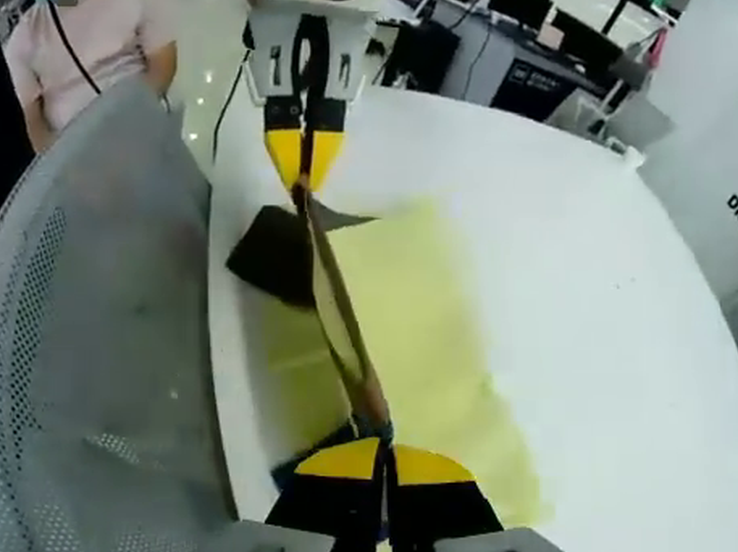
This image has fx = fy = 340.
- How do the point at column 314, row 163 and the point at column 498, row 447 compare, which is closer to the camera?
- The point at column 314, row 163.
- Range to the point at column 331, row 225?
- Roughly 13.8 inches.
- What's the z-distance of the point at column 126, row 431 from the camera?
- Roughly 6.3 inches.
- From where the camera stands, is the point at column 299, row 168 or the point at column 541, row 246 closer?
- The point at column 299, row 168.
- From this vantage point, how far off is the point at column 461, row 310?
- Roughly 13.0 inches.
